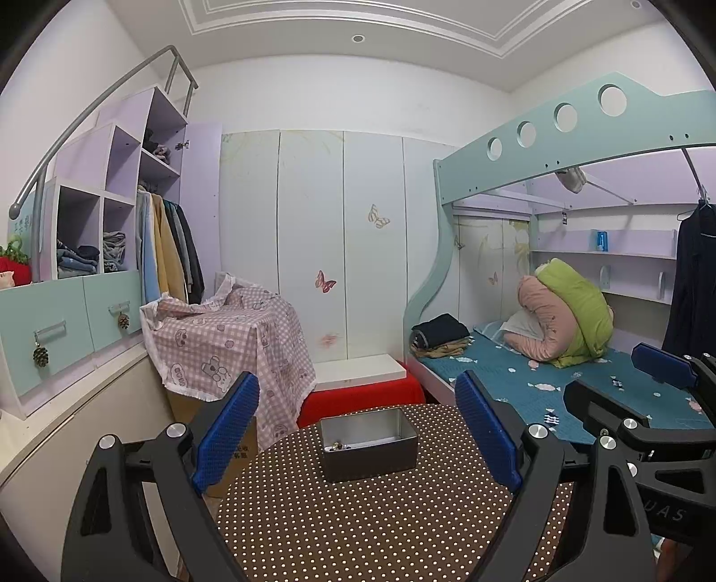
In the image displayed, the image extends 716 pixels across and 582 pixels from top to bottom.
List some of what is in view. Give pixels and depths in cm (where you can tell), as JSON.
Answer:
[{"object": "grey metal box", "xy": [369, 443]}, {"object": "bunk bed", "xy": [522, 373], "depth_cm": 123.0}, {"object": "round brown dotted table", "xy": [358, 528], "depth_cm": 26.7}]

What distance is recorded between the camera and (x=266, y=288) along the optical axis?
1.591m

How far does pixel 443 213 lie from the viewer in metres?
1.747

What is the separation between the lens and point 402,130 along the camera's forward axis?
1647mm

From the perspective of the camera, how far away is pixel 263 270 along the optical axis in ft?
5.166

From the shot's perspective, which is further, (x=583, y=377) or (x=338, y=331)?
(x=338, y=331)

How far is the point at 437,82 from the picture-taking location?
164.4 centimetres

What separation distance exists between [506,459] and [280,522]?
35.8 cm

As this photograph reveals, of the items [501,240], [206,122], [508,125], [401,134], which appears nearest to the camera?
[508,125]

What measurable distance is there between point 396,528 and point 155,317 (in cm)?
101.5

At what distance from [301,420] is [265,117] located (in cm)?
183.9

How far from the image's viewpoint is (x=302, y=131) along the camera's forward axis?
4.923 feet

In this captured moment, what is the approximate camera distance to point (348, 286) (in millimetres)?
1711

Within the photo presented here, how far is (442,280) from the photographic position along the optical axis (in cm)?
181.2

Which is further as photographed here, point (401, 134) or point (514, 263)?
point (514, 263)

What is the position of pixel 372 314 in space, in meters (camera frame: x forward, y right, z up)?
(1.770, 0.082, -0.092)

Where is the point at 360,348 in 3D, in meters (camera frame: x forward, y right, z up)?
(1.782, 0.005, -0.314)

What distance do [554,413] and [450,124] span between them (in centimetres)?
199.5
